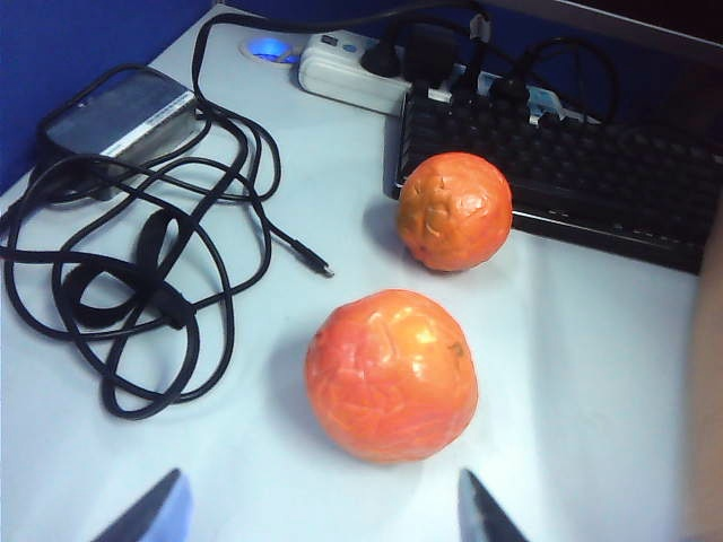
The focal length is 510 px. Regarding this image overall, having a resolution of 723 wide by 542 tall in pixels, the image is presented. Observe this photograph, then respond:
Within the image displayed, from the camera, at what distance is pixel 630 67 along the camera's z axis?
535 mm

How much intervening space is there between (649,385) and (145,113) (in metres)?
0.37

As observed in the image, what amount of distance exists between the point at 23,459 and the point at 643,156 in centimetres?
48.9

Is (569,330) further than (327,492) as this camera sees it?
Yes

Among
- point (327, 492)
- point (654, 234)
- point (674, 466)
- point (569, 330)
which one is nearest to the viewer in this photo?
point (327, 492)

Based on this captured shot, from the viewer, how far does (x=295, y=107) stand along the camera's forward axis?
1.513 ft

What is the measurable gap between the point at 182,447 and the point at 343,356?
0.282 ft

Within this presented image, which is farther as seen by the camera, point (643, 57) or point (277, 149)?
point (643, 57)

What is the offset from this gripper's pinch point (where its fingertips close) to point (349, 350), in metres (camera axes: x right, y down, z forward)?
(0.001, -0.006, 0.112)

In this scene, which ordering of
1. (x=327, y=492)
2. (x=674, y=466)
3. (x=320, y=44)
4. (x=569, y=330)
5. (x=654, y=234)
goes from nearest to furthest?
(x=327, y=492) → (x=674, y=466) → (x=569, y=330) → (x=654, y=234) → (x=320, y=44)

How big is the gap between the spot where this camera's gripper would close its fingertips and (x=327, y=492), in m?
0.15

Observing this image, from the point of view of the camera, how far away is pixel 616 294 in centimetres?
38.0

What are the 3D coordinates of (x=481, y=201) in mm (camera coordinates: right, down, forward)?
(66, -43, 308)

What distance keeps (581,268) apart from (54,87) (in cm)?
38.4

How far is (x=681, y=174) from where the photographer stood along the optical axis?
45.2 centimetres

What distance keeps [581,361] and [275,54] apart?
41.1 cm

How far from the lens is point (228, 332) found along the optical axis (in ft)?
0.88

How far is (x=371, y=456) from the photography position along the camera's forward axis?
0.22 meters

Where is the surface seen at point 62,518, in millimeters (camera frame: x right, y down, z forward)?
(-118, 94, 196)

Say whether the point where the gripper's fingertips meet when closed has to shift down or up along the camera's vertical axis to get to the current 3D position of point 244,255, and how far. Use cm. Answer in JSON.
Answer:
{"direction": "up", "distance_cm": 4.8}

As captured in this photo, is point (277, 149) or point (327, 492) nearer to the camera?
point (327, 492)

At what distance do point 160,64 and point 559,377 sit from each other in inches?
16.29

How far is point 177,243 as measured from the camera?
0.962 feet

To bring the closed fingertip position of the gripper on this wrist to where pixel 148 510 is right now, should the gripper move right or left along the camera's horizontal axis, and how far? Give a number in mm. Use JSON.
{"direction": "left", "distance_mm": 26}

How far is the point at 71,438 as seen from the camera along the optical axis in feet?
0.71

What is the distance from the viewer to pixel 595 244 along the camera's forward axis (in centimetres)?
40.9

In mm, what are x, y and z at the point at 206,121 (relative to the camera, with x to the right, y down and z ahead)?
(-126, -115, 394)
